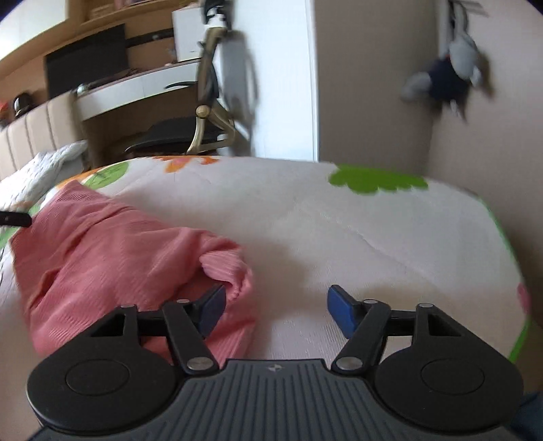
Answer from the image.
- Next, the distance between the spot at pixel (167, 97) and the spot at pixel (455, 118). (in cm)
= 187.1
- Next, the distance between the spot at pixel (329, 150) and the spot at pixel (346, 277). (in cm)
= 59.7
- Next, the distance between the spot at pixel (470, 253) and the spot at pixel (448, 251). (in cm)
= 3.1
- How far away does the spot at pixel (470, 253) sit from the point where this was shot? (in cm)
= 20.3
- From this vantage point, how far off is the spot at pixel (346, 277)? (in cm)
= 19.4
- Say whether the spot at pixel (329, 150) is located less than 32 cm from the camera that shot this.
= no
